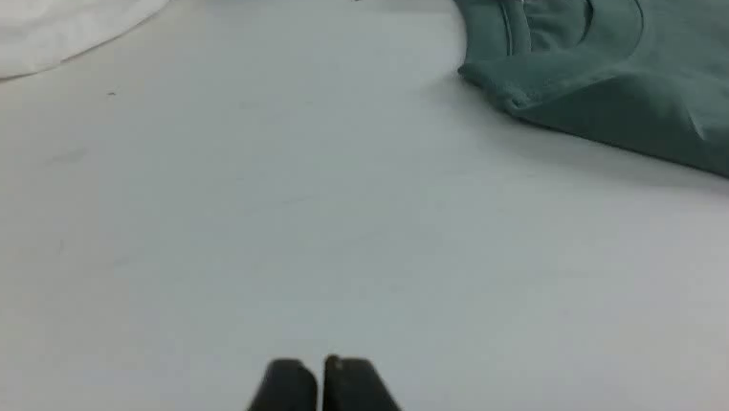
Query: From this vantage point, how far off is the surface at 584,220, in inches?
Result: Approx. 12.8 in
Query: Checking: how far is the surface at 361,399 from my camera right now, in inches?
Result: Approx. 4.0 in
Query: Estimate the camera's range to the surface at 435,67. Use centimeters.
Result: Approx. 40.4 cm
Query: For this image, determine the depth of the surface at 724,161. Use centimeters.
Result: Approx. 33.8 cm
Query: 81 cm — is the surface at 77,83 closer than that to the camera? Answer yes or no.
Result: Yes
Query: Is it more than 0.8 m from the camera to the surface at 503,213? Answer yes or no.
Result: No
